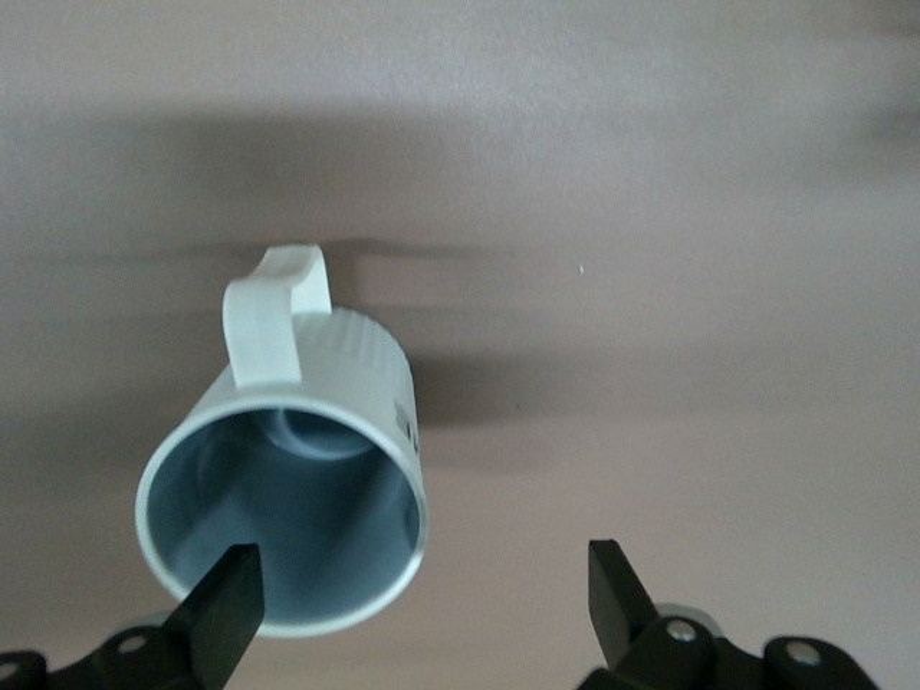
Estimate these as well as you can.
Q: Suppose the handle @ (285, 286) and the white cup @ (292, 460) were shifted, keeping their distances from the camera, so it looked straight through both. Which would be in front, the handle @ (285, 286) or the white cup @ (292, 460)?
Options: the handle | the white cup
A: the handle
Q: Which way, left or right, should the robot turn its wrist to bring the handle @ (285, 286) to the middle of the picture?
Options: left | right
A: left
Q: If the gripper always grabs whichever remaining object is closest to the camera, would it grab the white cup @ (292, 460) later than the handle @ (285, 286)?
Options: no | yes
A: yes
